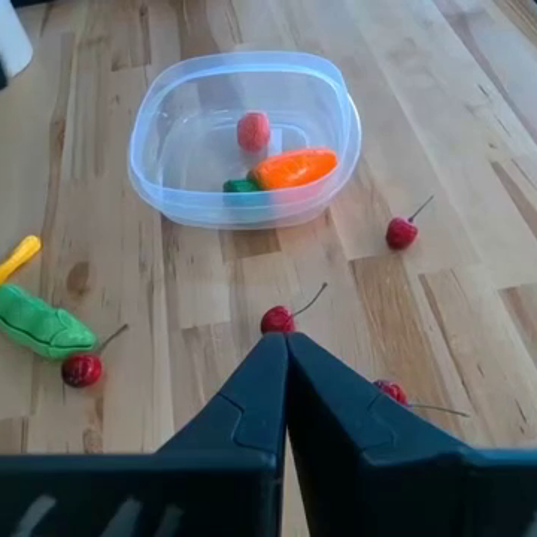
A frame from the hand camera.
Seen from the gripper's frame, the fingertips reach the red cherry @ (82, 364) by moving 11.2 cm left, 11.0 cm down and 17.6 cm forward.
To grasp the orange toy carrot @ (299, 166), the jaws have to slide right.
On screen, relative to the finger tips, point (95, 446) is lower.
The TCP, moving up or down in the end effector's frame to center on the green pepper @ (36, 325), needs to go 8.8 cm down.
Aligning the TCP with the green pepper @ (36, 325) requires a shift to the left.
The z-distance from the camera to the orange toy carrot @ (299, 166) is 36.0 cm.
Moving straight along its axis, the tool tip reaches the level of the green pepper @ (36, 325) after 18.7 cm.
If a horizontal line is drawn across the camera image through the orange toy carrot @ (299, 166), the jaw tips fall below it.
